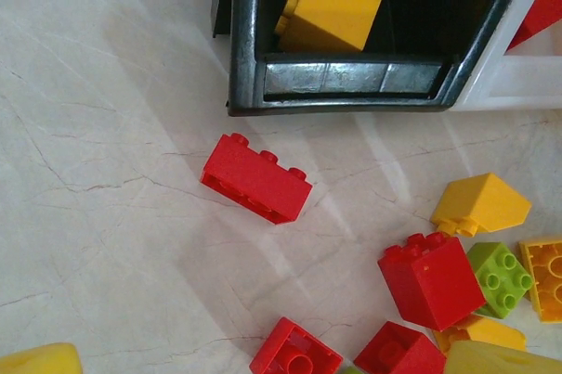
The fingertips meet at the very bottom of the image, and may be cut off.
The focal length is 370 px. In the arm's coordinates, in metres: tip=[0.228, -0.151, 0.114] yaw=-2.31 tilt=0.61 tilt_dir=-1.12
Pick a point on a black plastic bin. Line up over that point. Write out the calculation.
Black plastic bin: at (414, 65)
Spot straight below the gripper: (213, 311)
Error right in the image ≈ 0.090 m
Error up in the image ≈ 0.118 m
Image right, in the arm's axes = (cos(yaw), sin(yaw)) = (cos(-2.31), sin(-2.31)) = (-0.674, -0.739)
Image up, in the arm's axes = (-sin(yaw), cos(yaw)) = (0.739, -0.674)
Move = error right × image right + error up × image up = 0.090 × (-0.674, -0.739) + 0.118 × (0.739, -0.674) = (0.027, -0.146) m
Target = tip + move = (0.228, -0.151) + (0.027, -0.146) = (0.255, -0.297) m
Distance to move = √(0.027² + (-0.146)²) = 0.148 m
Lined up to begin with (within 0.02 m)? 0.148 ≥ 0.02, so no
